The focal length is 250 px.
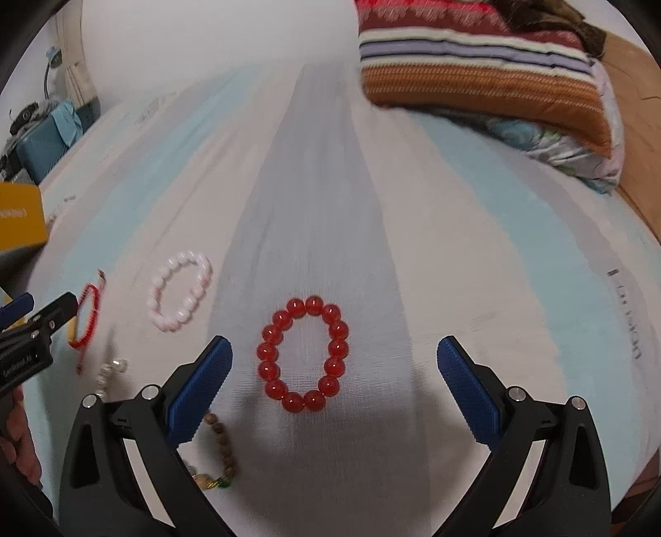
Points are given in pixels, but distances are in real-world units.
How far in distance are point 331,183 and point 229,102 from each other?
0.51 m

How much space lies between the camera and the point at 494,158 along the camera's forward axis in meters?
0.40

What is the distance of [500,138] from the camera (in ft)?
1.61

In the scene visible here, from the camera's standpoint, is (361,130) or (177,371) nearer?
(177,371)

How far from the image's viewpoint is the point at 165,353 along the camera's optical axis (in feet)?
0.51

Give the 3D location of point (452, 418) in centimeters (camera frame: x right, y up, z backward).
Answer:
(7.8, -10.1, -13.8)

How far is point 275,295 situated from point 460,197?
0.834 ft

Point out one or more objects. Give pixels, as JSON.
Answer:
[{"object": "pink bead bracelet", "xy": [179, 295]}, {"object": "red bead bracelet", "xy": [304, 355]}]

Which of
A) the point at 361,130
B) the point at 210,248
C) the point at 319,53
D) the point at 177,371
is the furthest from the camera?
the point at 319,53

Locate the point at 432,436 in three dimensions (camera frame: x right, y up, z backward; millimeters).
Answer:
(62, -109, -131)

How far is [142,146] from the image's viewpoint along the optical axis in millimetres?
419

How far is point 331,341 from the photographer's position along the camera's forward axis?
0.17m

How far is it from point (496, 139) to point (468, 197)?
382 mm

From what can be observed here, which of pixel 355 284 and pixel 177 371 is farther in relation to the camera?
pixel 355 284

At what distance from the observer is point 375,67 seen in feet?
1.53

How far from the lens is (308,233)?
0.24 metres

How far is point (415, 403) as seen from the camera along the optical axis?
5.74 inches

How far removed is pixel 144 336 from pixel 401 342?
0.20 metres
